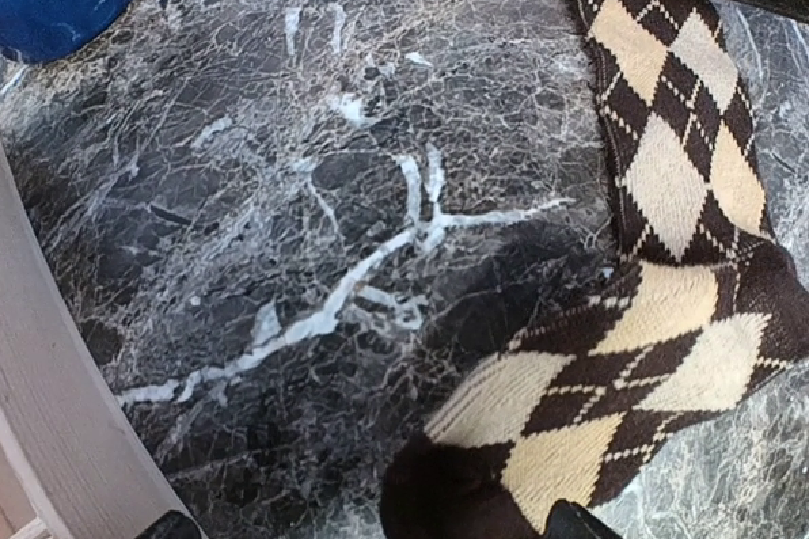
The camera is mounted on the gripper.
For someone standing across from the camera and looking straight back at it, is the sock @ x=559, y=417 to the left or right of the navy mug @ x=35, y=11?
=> Left.
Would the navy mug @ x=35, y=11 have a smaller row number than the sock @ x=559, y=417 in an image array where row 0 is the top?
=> Yes.
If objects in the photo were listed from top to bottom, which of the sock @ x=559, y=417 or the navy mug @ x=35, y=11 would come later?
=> The sock.
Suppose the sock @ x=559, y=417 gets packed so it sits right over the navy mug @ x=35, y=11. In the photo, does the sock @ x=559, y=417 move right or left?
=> Left.
